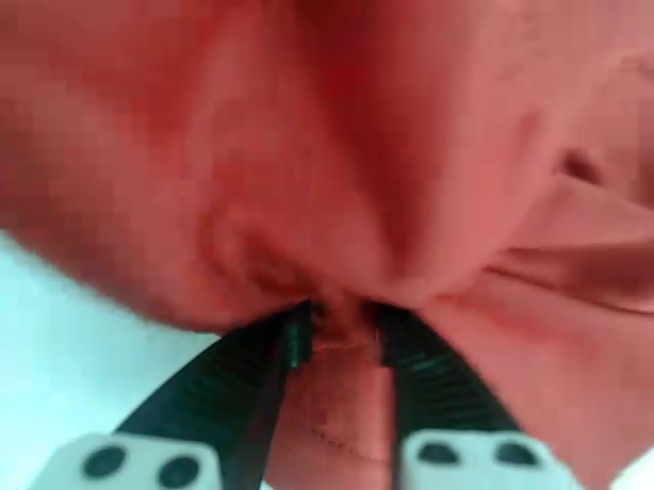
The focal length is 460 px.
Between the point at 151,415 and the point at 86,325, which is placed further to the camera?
the point at 86,325

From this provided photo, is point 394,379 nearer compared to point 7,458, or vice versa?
point 394,379

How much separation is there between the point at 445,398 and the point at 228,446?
4.2 centimetres

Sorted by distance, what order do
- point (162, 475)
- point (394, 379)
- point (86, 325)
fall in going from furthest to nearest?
point (86, 325)
point (394, 379)
point (162, 475)

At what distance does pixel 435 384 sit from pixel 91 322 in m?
0.09

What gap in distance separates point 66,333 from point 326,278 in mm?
69

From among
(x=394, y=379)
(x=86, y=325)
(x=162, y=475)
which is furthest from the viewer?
(x=86, y=325)

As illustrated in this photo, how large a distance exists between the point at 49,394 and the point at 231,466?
0.252 ft

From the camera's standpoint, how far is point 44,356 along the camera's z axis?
0.12 m

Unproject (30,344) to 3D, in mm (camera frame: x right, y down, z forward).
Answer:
(-81, 26, 122)

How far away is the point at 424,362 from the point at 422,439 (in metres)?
0.03

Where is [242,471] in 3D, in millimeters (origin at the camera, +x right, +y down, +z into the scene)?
(-17, 41, 84)

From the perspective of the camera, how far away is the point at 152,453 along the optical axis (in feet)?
0.24

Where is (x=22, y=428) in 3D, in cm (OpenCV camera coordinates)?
(-8.8, 5.1, 12.9)

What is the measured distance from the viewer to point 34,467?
0.430ft

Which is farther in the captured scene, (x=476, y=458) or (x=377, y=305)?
(x=377, y=305)

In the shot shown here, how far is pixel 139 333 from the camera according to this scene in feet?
0.40

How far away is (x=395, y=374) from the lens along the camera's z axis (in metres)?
0.10

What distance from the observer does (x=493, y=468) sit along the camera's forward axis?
73 mm

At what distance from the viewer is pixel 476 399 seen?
0.296 ft

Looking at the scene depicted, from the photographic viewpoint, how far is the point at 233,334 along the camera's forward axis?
11.1 centimetres

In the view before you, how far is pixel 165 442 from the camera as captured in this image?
0.251 feet
